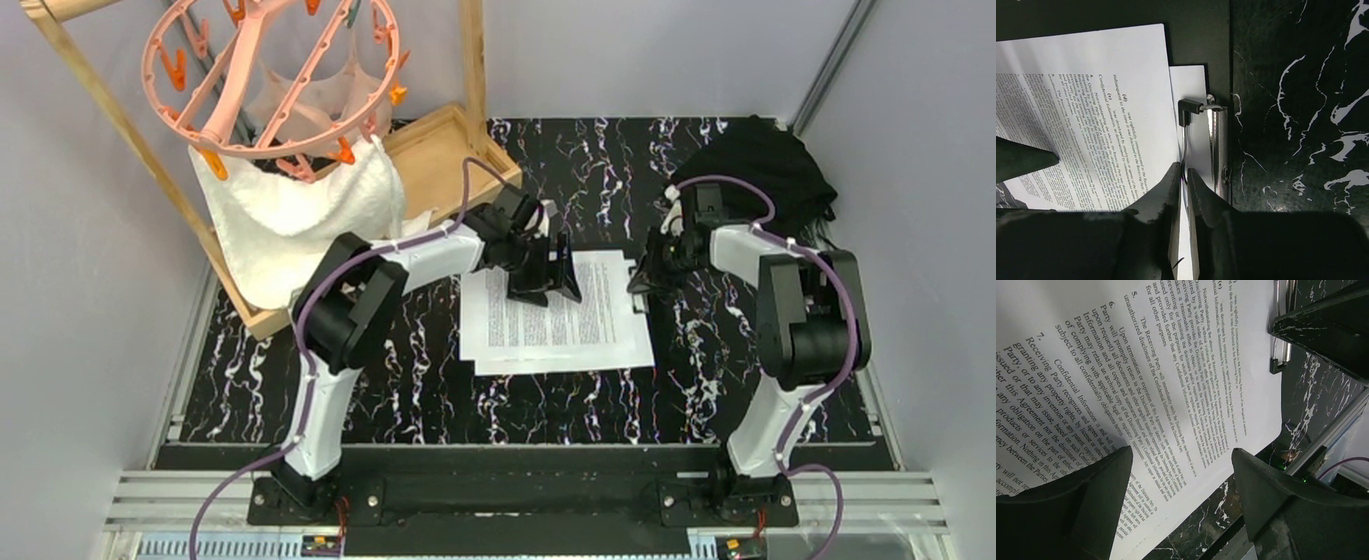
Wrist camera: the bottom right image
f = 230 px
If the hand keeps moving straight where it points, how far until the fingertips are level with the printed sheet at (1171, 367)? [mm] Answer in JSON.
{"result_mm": 38}
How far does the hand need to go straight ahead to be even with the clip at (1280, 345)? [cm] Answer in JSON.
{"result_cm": 9.9}
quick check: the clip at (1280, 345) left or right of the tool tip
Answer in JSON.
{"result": "right"}
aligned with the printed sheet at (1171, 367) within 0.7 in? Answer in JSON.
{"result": false}
